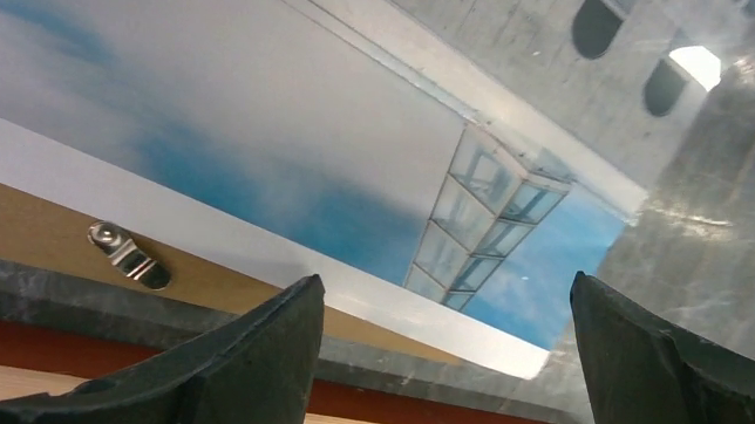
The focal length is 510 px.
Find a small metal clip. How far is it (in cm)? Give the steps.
Pixel: (137, 266)
Endpoints: (93, 223), (162, 288)
Span in pixels = sqrt((162 - 93)^2 + (288 - 223)^2) = 95 px
True span: about 2.4 cm
Distance = focal length * true span / span in pixels = 510 * 2.4 / 95 = 12.9 cm
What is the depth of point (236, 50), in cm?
12.8
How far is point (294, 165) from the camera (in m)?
0.143
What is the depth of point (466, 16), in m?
0.148
